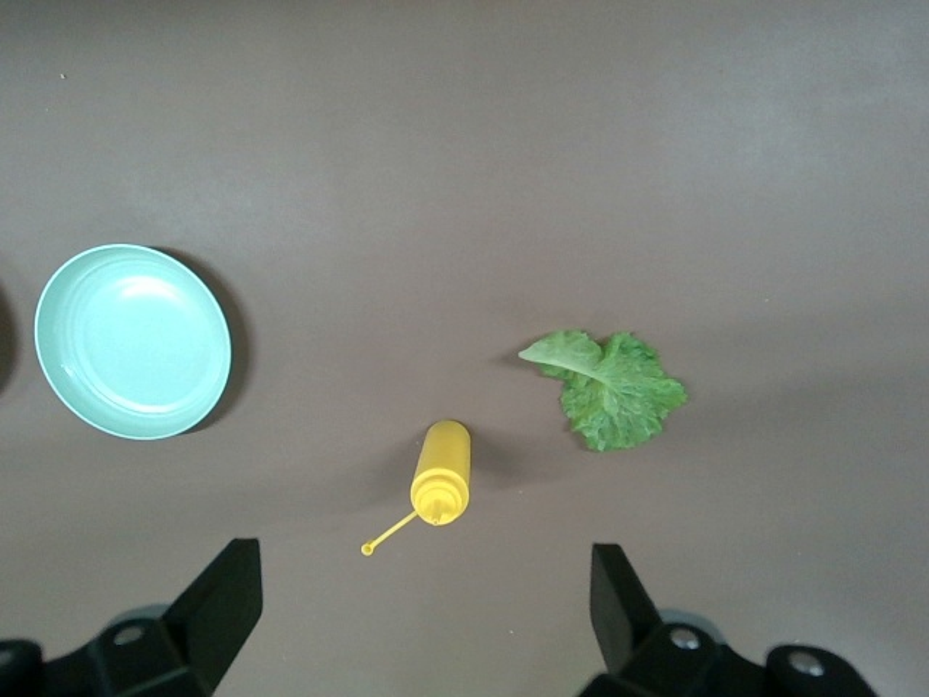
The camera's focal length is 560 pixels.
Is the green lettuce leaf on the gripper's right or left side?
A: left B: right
B
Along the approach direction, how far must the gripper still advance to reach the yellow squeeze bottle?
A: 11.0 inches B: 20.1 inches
A
